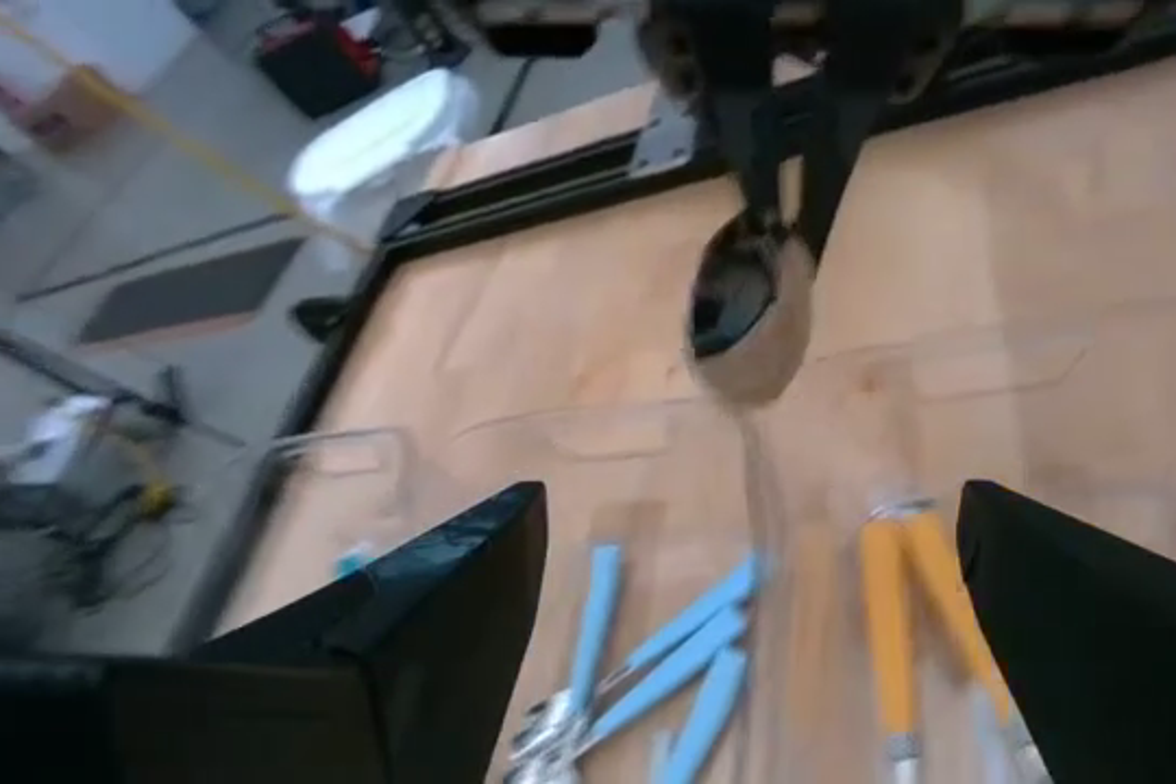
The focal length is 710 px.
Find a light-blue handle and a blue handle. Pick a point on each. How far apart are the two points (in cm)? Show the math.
Light-blue handle: at (606, 556), depth ≈ 39.0 cm
Blue handle: at (724, 630), depth ≈ 33.9 cm
Offset in the image plane ≈ 6.7 cm
Depth offset = 39.0 - 33.9 = 5.1 cm
Straight-line distance = sqrt(offset in the image plane^2 + depth offset^2) = sqrt(6.7^2 + 5.1^2) = 8.4 cm
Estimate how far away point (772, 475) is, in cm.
39.0
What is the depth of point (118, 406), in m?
2.73
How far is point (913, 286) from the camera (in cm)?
42.5
